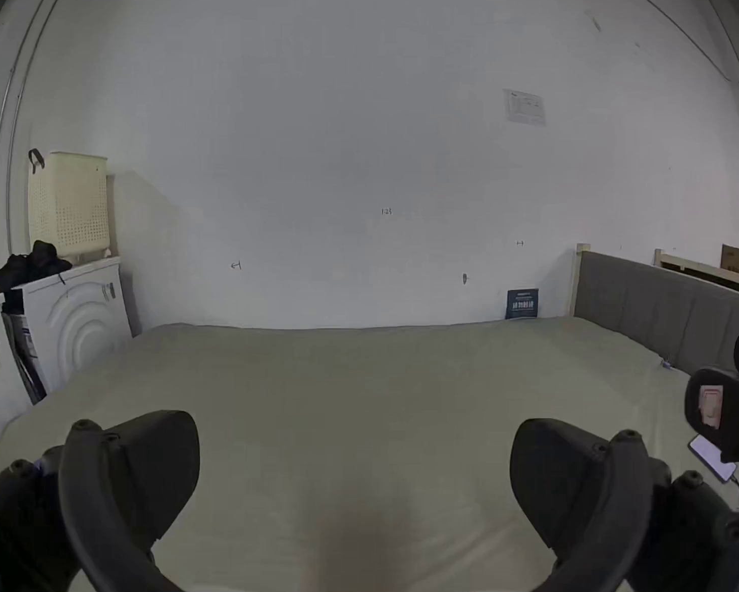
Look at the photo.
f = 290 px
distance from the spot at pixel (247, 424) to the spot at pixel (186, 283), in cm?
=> 88 centimetres.
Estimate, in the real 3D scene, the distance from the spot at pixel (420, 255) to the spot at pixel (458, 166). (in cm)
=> 41 centimetres.
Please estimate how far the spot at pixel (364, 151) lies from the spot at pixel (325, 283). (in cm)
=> 56 centimetres.
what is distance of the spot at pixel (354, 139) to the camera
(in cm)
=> 102 centimetres.
